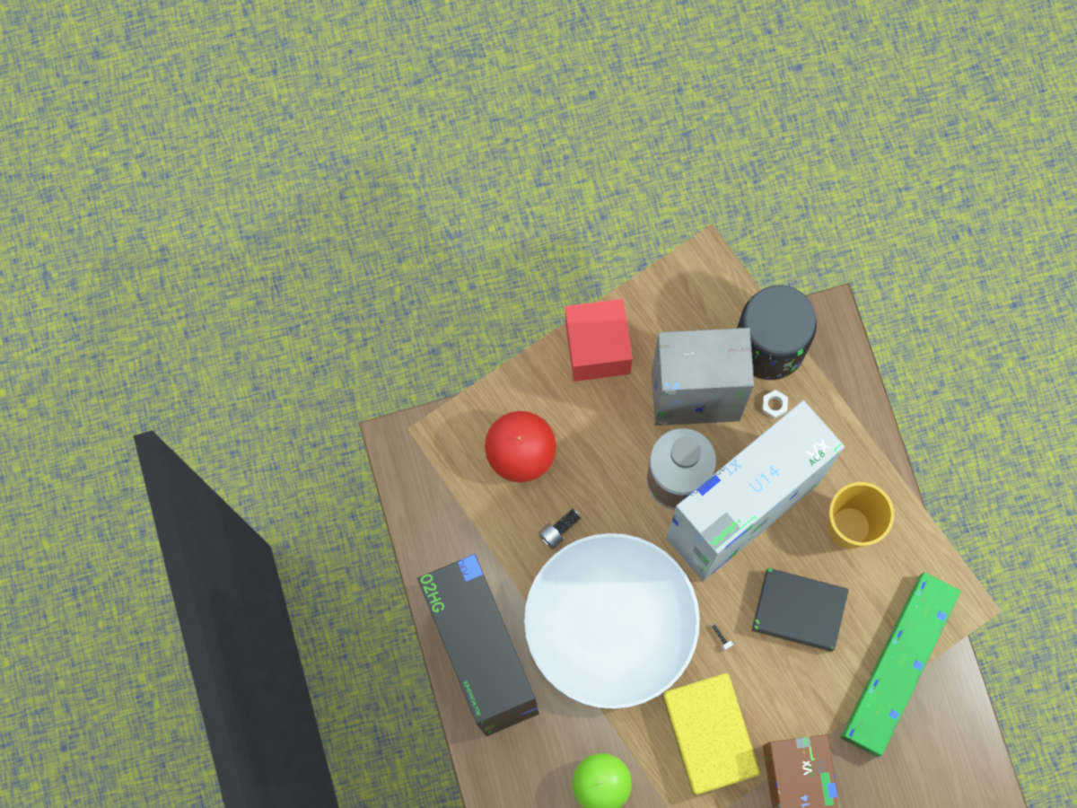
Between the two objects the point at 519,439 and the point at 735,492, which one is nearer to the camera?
the point at 735,492

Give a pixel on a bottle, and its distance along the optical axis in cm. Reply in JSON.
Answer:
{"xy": [679, 466], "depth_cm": 192.1}

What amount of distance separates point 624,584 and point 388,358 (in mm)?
803

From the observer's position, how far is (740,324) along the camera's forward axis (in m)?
2.007

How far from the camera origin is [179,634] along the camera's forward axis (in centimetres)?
265.2

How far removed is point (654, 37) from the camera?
2.837 metres

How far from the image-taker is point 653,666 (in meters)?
2.011

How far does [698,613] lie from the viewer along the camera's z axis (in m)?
1.997

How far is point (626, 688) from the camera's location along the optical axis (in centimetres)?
200.2

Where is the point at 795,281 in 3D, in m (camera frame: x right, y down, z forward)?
(0.369, -0.176, 2.750)

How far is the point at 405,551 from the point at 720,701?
0.370 metres

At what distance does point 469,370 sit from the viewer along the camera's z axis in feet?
8.954

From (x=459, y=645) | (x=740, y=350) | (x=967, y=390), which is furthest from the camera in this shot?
(x=967, y=390)

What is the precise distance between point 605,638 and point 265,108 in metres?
1.151

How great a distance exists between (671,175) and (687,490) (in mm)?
938

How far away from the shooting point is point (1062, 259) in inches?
108.32

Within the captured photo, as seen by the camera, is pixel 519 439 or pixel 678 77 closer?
pixel 519 439

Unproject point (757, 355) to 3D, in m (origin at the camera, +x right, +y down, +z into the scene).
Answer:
(0.229, -0.051, 2.002)
